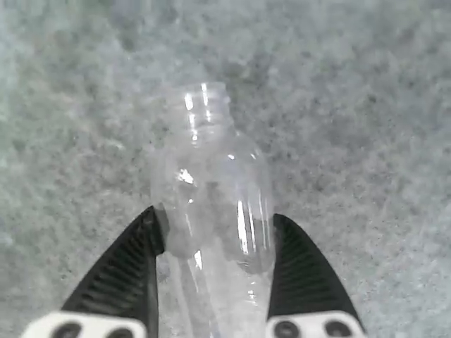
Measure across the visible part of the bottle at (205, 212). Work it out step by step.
True span ~ 4.7 cm
Opposite edges: (157, 215), (272, 208)
Span in pixels = sqrt((272 - 157)**2 + (215 - 208)**2) = 115 px
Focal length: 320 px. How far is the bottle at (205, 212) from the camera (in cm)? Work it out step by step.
Depth = focal length * true span / span in pixels = 320 * 4.7 / 115 = 13.1 cm
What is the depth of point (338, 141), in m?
0.126
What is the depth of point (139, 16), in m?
0.107
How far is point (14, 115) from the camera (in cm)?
12.0
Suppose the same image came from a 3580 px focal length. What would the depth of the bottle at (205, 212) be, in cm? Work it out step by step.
Depth = focal length * true span / span in pixels = 3580 * 4.7 / 115 = 146.3 cm
